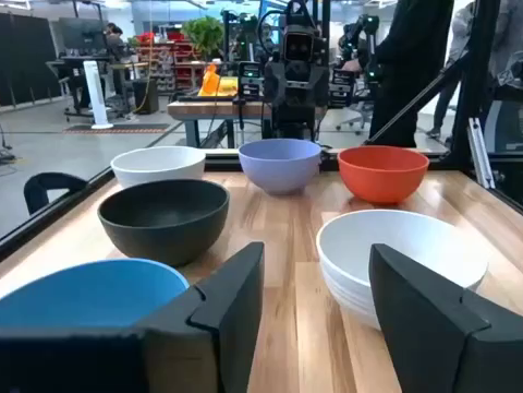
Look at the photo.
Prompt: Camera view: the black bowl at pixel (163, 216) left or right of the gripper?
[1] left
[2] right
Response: 1

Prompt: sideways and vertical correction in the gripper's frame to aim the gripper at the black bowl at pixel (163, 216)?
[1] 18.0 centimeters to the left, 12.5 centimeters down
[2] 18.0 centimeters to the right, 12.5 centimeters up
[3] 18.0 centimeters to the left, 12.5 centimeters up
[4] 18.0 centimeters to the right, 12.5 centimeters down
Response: 1

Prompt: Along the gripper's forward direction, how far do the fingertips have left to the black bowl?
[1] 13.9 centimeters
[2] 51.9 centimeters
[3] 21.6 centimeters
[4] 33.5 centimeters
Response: 4

